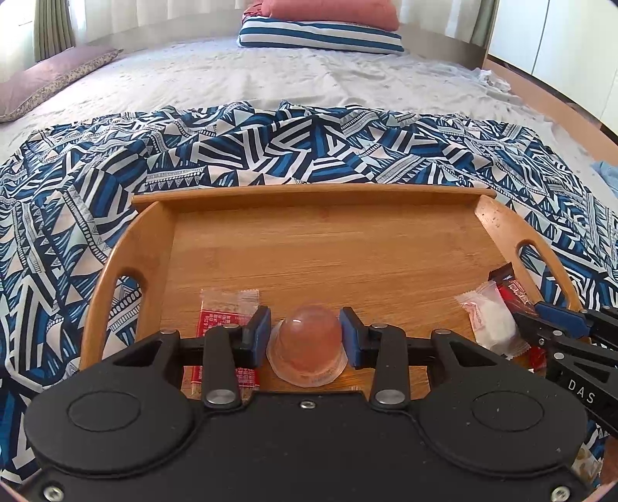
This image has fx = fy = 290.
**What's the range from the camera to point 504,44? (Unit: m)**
0.93

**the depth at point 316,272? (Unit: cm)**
21

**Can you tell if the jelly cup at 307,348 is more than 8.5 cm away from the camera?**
Yes.

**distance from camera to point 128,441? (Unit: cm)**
4

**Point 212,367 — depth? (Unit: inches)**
3

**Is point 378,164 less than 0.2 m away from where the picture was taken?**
No.

